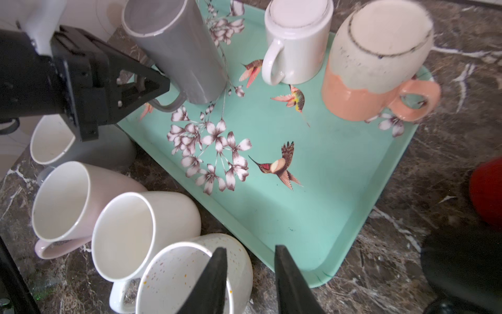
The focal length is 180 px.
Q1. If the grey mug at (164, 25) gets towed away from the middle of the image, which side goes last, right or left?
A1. right

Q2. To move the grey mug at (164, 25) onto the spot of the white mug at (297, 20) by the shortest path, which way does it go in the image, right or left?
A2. right

